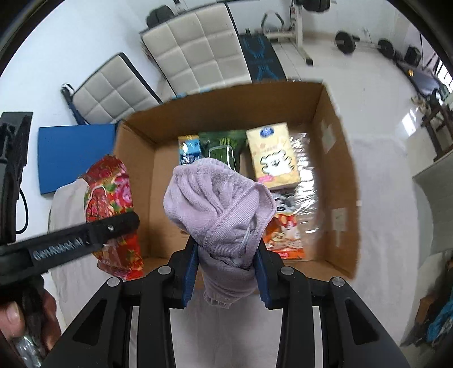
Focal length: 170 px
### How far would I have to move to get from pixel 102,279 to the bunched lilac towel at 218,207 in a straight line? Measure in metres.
0.398 metres.

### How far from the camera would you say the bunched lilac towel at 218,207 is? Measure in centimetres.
9.2 centimetres.

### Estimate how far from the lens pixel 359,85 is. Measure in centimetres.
94.6 centimetres.

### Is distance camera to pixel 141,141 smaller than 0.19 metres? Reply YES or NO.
NO.

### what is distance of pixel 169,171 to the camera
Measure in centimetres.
31.3 centimetres.

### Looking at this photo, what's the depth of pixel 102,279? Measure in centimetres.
27.4 centimetres.

